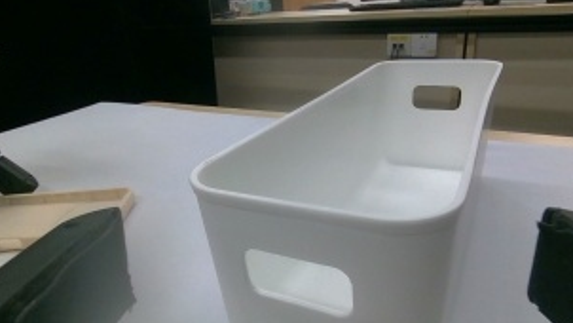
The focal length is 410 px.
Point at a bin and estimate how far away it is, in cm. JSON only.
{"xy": [363, 223], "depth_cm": 11.8}
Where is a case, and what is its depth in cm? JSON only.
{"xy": [2, 217], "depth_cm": 35.1}
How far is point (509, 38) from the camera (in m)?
1.31
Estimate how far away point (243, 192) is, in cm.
19.0
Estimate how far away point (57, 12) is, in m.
1.47
